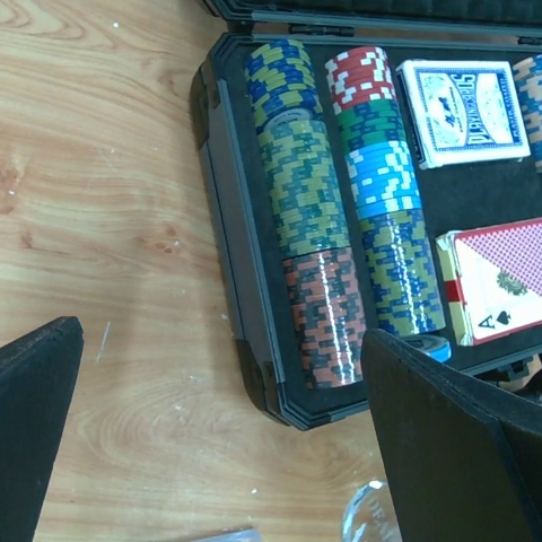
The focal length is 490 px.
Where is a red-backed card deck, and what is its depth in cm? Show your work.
Location: (498, 259)
Endpoints: (493, 226), (513, 332)
Apparent size = sqrt((513 - 493)**2 + (332 - 226)**2) = 108 px
True size ~ 6.5 cm
Depth = focal length * true size / apparent size = 490 * 6.5 / 108 = 29.5 cm
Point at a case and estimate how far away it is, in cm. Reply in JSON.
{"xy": [495, 192], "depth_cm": 31.0}
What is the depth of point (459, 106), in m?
0.300
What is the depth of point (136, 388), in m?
0.265
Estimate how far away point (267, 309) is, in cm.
24.3
